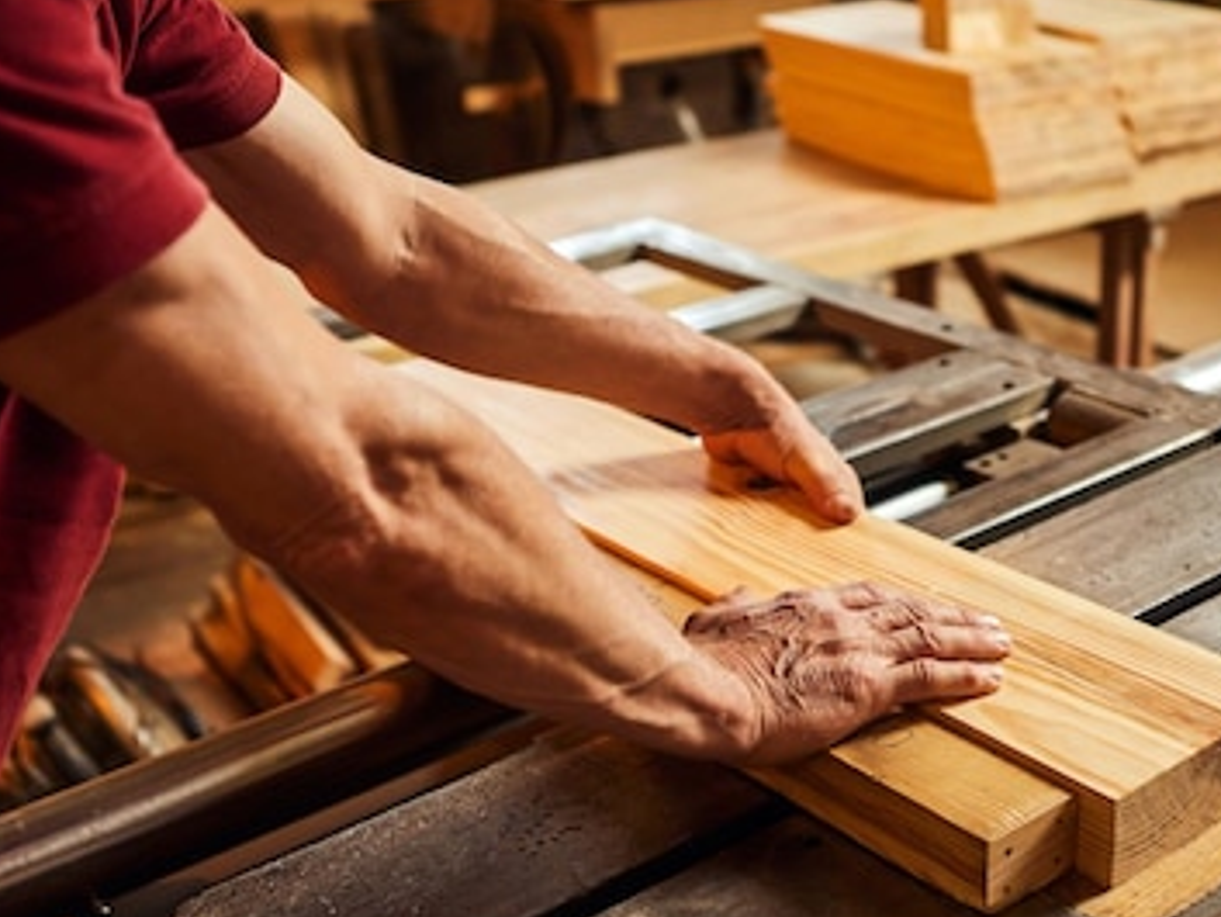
Between the wooden plank at (1063,666) and the workbench at (876,219), the one closer to the camera is the wooden plank.
